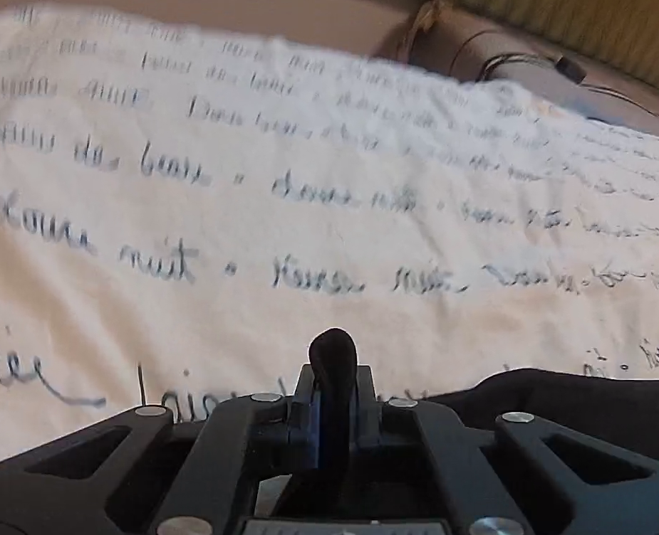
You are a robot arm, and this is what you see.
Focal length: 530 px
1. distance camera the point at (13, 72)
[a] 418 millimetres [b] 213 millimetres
[b] 213 millimetres
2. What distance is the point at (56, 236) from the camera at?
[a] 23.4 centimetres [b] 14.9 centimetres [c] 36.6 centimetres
[b] 14.9 centimetres
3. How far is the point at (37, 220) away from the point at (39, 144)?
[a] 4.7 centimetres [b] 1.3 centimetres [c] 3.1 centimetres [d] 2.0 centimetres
[a] 4.7 centimetres
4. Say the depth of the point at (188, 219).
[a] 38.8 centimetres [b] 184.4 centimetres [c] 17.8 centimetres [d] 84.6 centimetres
[c] 17.8 centimetres
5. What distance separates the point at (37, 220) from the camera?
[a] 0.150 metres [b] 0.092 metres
[a] 0.150 metres
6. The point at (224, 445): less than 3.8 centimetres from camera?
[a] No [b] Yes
[a] No
